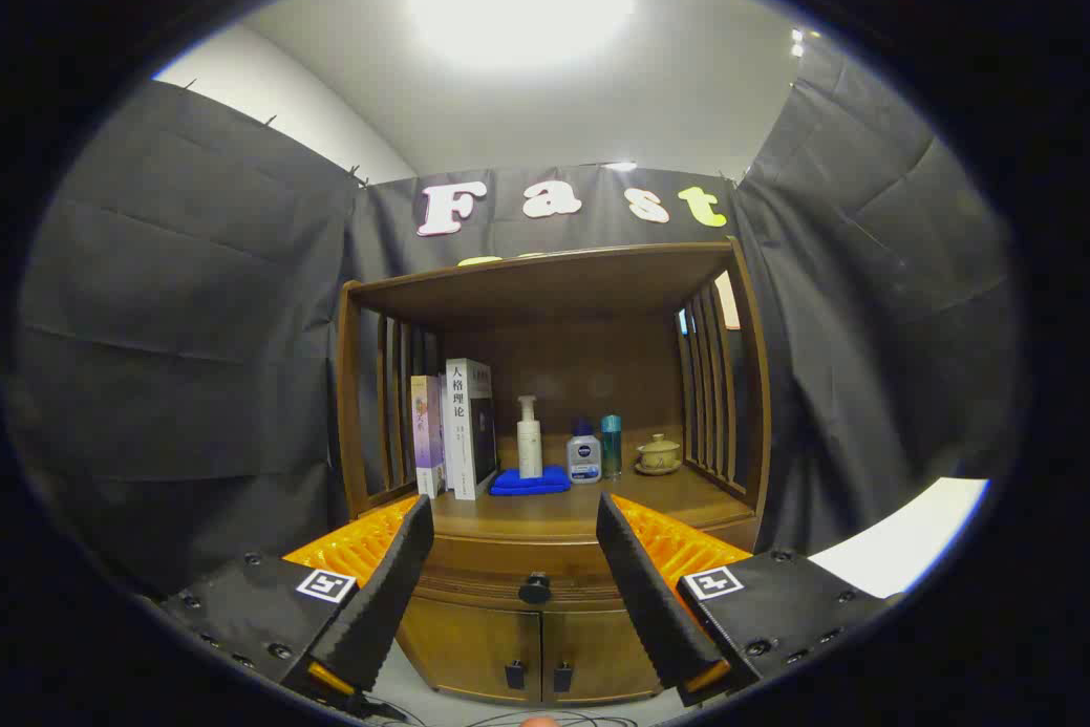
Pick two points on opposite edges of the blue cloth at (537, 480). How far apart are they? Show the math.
Actual size ≈ 12.8 cm
Edges: (492, 484), (568, 478)
Size in the image = √((568 - 492)² + (484 - 478)²) = 76 px
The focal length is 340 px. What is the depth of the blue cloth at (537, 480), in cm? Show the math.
Depth = focal length · actual size / size in the image = 340 · 12.8 / 76 = 57.3 cm
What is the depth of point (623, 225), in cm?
128.2
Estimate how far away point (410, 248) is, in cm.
124.4
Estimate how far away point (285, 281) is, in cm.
91.5
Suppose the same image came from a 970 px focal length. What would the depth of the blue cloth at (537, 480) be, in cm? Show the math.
Depth = focal length · actual size / size in the image = 970 · 12.8 / 76 = 163.4 cm
